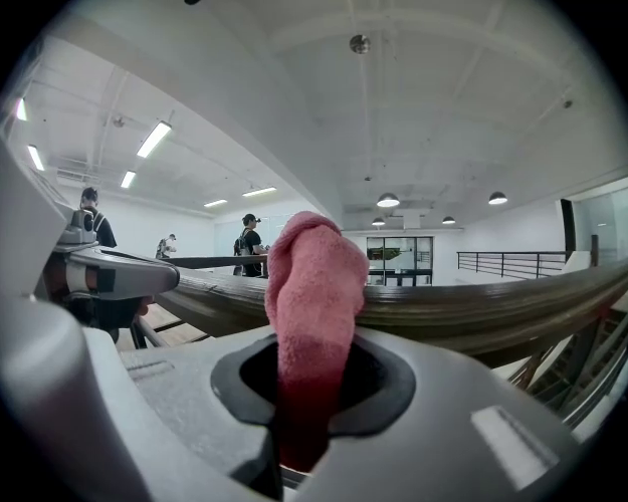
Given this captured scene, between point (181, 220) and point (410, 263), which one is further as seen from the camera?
point (410, 263)

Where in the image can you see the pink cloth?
(312, 296)

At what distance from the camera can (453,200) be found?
15.372 feet

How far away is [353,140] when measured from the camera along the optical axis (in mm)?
2859

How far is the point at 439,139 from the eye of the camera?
229.1 cm

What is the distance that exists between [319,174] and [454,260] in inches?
291.82

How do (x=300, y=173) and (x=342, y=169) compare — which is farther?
(x=342, y=169)

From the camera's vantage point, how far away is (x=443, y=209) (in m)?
5.284

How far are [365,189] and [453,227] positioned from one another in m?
4.954

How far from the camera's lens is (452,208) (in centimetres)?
512.7

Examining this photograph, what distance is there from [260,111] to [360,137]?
2.474 meters

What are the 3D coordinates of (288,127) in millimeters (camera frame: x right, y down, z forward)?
(-344, -1669, 1682)

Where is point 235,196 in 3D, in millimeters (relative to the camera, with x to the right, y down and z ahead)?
(-3171, -2202, 5528)

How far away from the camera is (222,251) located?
6.032m

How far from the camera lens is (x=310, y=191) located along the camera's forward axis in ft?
8.526

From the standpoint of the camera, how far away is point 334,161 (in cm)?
362.6

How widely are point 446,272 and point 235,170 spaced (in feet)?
31.322

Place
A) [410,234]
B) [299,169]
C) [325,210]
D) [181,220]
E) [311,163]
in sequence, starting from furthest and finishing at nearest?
[410,234]
[181,220]
[325,210]
[311,163]
[299,169]
